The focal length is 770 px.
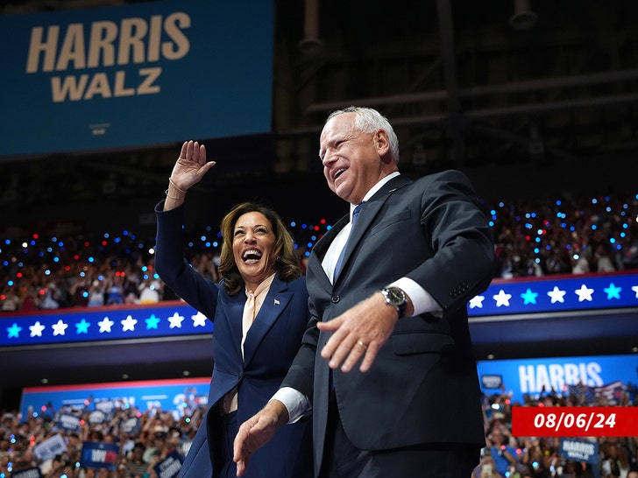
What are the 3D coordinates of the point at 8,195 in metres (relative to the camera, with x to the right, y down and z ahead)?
(-5.61, -0.78, 13.98)

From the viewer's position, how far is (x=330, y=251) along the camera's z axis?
1800 mm

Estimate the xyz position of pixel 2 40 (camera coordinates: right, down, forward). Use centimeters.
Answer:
(-468, -294, 1145)

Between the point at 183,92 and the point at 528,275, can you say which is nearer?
the point at 528,275

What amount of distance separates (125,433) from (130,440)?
328 millimetres

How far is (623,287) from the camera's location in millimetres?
8289

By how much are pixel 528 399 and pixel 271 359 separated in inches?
246

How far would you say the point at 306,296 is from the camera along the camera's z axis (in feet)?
7.72

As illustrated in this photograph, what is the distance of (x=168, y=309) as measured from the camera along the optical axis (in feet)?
30.9

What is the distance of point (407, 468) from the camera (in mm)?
1362

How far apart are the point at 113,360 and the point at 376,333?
9.73 metres

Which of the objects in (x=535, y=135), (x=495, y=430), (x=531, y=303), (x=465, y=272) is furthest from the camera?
(x=535, y=135)

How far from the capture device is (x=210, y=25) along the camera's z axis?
10922mm

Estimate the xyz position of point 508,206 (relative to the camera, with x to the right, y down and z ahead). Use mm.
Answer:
(2802, -485, 11430)

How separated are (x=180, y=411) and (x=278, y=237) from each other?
806cm

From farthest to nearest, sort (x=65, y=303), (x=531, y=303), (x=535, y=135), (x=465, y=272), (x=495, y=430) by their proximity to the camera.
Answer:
(x=535, y=135)
(x=65, y=303)
(x=531, y=303)
(x=495, y=430)
(x=465, y=272)

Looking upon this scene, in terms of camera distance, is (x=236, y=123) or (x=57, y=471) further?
(x=236, y=123)

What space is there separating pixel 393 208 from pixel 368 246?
0.11 m

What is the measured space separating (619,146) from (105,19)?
8380 mm

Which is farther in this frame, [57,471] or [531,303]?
[531,303]

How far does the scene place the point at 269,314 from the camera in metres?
2.28

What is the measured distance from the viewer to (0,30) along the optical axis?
37.8 ft

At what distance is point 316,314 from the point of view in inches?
68.7
